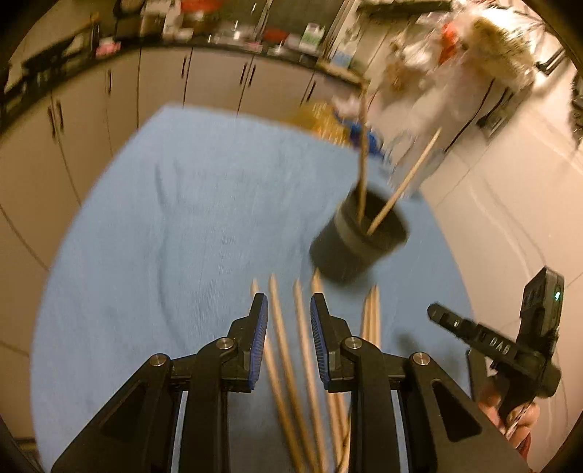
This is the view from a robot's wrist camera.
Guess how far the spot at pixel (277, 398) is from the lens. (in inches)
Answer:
It's roughly 6.8 in from the lens.
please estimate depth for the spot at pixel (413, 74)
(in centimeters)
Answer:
It's 66.0 cm away.
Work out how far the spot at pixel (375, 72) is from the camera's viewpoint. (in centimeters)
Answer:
It's 99.3 cm away.
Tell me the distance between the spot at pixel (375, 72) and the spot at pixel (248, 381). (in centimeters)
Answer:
152.1 cm or so.
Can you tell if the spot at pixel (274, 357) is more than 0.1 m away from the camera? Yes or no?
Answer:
Yes
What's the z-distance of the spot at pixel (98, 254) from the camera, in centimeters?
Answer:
It's about 18.1 cm away.
